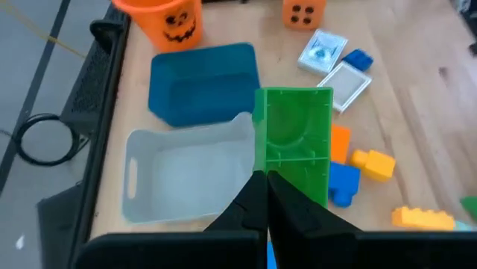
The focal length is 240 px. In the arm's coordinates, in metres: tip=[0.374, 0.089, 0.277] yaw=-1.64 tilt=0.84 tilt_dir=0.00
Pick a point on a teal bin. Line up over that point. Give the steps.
Teal bin: pixel (201, 82)
Going straight down, the gripper lands at: (263, 237)
Error right in the picture ≈ -0.109 m
Error up in the picture ≈ 0.285 m
Picture right, in the arm's axes = (cos(yaw), sin(yaw)) = (cos(-1.64), sin(-1.64)) = (-0.069, -0.998)
Picture up, in the arm's axes = (-sin(yaw), cos(yaw)) = (0.998, -0.069)
Move = error right × picture right + error up × picture up = -0.109 × (-0.069, -0.998) + 0.285 × (0.998, -0.069) = (0.292, 0.089) m
New position = tip + move = (0.374, 0.089) + (0.292, 0.089) = (0.666, 0.178) m
Length of the move = √(0.292² + 0.089²) = 0.305 m
Already lined up (within 0.02 m)? 0.305 ≥ 0.02, so no
